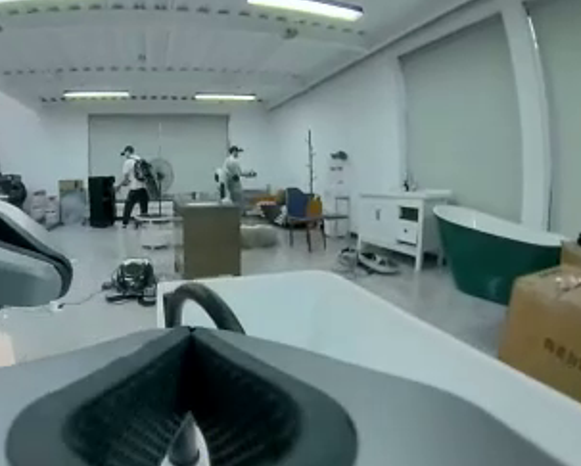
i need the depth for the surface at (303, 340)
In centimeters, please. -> Roughly 122.7 cm.
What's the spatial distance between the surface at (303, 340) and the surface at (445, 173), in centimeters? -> Roughly 283.0 cm.
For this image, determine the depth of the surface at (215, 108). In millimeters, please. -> Roughly 4628 mm.
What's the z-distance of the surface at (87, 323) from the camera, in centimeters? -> Roughly 163.9 cm.
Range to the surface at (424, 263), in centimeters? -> Roughly 322.1 cm.
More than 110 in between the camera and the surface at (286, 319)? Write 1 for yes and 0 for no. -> 0
